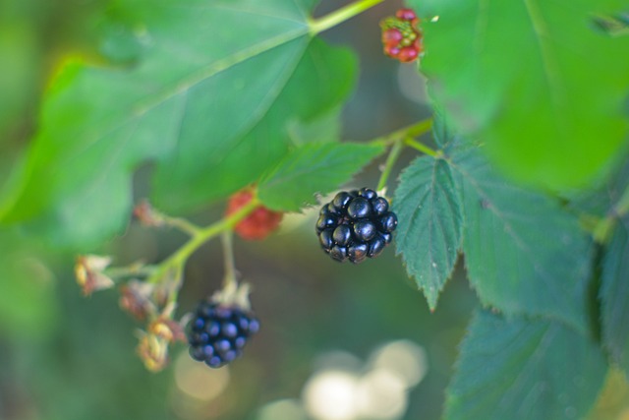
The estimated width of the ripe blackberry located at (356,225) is 0.7 inches.
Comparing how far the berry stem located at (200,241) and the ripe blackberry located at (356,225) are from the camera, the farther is the berry stem.
